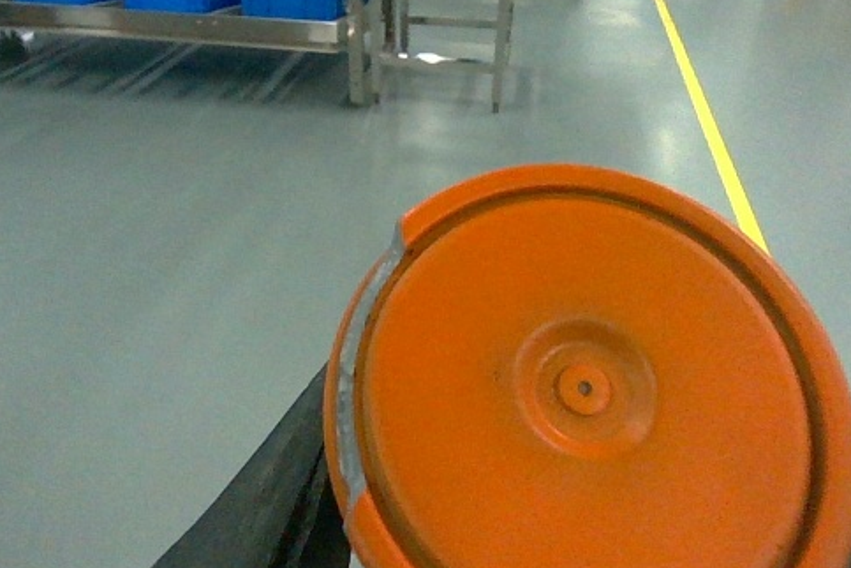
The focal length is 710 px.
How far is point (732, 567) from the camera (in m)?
0.061
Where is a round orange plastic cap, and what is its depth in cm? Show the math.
Location: (591, 417)
Opposite edges: (328, 390), (846, 390)
Size in pixels = 846 - 328 = 518 px
True size: about 4.8 cm
Depth = focal length * true size / size in pixels = 710 * 4.8 / 518 = 6.6 cm
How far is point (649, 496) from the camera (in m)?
0.065
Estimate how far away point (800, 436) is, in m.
0.064
